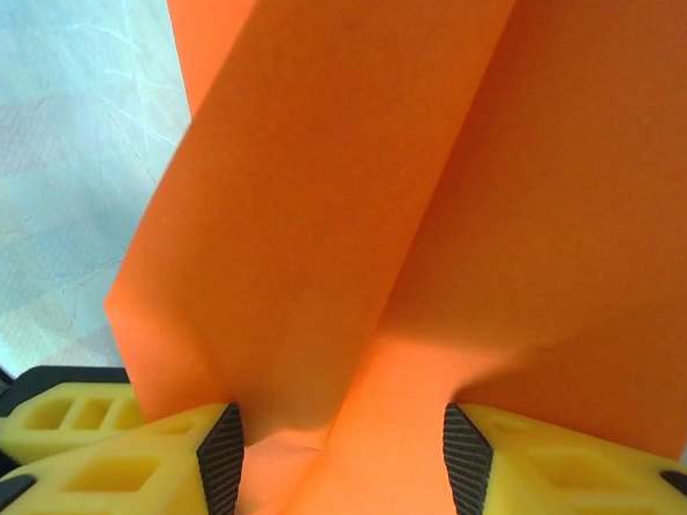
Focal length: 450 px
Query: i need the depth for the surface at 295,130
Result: Roughly 7.4 cm.
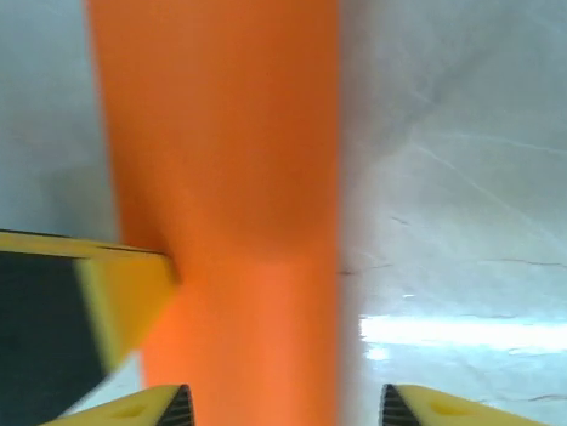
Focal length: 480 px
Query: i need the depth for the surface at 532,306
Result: Roughly 12.5 cm.
